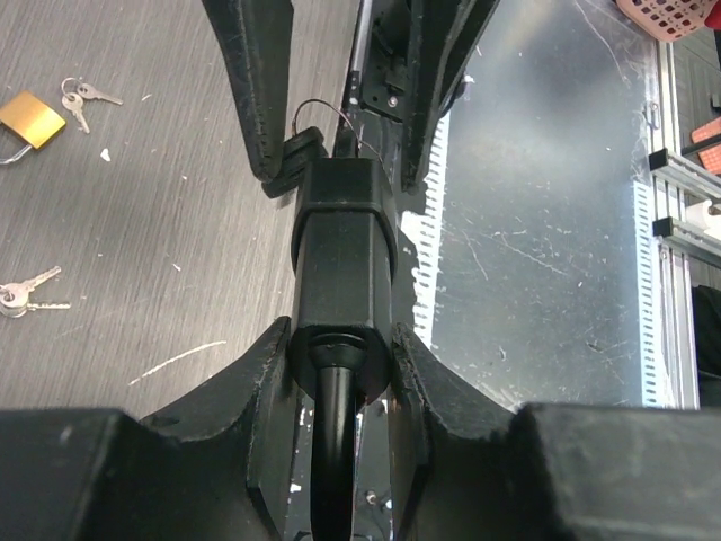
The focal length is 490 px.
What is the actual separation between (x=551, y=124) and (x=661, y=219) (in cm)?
22.7

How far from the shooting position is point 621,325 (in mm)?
643

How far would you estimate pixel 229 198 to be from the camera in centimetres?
42.8

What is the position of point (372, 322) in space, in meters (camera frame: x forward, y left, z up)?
(0.102, -0.002, -0.011)

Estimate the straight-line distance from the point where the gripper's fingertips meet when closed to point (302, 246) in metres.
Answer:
0.042

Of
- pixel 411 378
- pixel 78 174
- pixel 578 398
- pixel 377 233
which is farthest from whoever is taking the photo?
pixel 578 398

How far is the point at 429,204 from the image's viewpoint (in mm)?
533

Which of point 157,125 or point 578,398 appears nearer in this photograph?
point 157,125

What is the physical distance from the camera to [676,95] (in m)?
0.843

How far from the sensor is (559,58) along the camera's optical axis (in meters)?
0.704

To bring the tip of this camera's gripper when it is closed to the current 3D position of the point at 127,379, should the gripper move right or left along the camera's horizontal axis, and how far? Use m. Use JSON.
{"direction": "left", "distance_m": 0.168}

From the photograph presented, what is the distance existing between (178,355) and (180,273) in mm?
67

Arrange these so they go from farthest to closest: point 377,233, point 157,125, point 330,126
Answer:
point 330,126, point 157,125, point 377,233

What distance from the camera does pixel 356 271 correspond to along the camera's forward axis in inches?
4.28

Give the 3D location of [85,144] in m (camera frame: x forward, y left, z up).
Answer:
(0.379, 0.220, 0.100)

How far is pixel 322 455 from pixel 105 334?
316 millimetres

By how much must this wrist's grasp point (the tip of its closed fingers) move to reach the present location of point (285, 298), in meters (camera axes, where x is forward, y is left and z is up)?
(0.285, 0.060, -0.006)

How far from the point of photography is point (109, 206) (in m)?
0.379

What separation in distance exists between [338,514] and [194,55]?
44.6cm

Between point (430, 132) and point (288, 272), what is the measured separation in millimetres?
315

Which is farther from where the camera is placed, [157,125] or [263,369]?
[157,125]

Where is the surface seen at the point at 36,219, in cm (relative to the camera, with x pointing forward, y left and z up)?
(35.2, 24.1, 3.8)

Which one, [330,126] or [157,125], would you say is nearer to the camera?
[157,125]

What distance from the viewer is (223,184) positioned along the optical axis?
428 millimetres

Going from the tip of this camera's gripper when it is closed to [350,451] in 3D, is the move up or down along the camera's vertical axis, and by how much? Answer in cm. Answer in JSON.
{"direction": "down", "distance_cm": 1.9}

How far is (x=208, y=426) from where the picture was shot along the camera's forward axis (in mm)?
70

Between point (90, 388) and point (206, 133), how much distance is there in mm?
232
